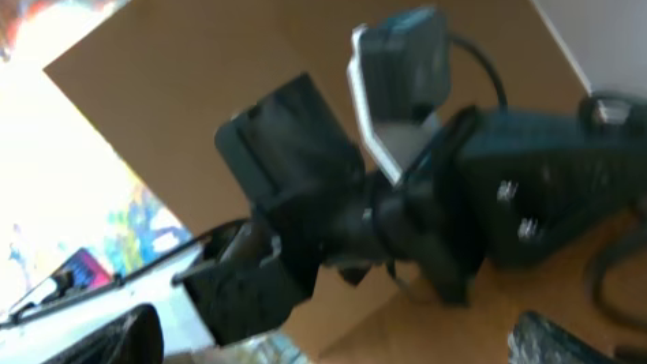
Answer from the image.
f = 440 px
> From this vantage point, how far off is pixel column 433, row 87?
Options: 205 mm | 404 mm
205 mm
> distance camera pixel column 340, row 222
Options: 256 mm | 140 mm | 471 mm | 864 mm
256 mm
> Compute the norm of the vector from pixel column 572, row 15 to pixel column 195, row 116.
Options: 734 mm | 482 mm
734 mm
